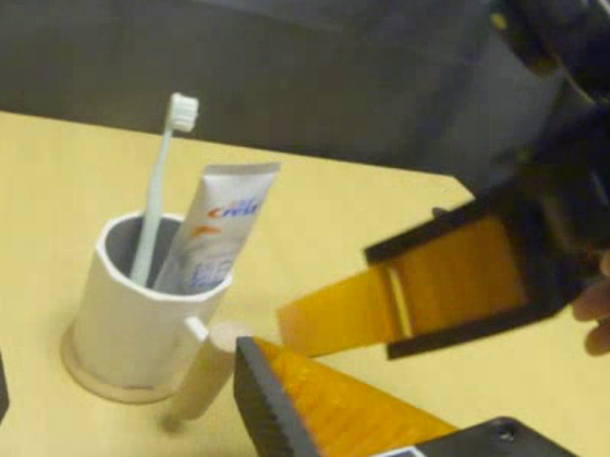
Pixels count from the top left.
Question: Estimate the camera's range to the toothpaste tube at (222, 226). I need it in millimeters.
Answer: 262 millimeters

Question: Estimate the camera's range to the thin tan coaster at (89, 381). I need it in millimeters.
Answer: 290 millimeters

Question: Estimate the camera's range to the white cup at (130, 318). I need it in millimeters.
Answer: 260 millimeters

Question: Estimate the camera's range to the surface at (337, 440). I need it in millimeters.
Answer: 108 millimeters

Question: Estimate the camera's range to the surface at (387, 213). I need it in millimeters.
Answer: 708 millimeters

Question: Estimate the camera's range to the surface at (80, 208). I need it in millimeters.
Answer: 438 millimeters

